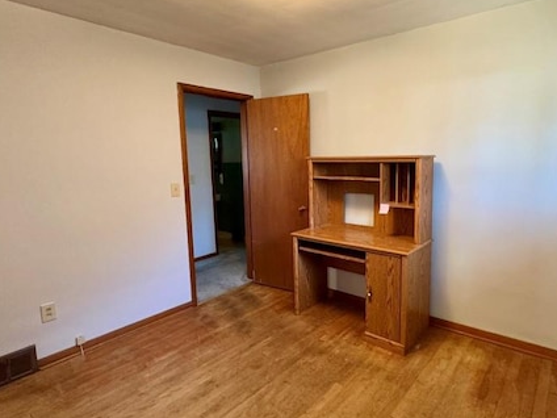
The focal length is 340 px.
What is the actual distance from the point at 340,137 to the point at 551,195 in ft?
5.68

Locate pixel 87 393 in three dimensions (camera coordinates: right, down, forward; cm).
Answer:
(-112, 111, 227)

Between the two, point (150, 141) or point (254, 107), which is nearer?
point (150, 141)

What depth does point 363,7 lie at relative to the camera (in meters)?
2.16

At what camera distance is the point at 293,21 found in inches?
96.9

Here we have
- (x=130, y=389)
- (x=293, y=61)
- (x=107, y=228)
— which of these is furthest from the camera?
(x=293, y=61)

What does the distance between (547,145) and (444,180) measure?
698 mm

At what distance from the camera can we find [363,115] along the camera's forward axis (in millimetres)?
2925

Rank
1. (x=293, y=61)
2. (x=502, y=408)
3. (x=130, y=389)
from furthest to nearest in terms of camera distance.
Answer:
1. (x=293, y=61)
2. (x=130, y=389)
3. (x=502, y=408)

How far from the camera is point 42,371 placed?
8.33 feet

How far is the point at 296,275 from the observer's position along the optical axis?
3.03m

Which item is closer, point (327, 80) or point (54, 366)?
point (54, 366)

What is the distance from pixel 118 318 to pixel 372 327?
6.54ft

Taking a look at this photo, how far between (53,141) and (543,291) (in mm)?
3446

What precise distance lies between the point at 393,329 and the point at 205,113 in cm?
372

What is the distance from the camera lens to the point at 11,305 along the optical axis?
2441mm

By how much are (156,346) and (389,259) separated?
1.86 meters

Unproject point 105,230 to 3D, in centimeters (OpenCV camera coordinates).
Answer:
(-127, 16, 280)

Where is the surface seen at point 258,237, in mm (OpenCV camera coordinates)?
(-182, 303, 3801)

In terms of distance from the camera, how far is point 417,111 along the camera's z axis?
2.57m

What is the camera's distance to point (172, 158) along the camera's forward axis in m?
3.15

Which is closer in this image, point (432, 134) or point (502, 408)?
point (502, 408)

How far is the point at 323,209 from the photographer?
3191 millimetres
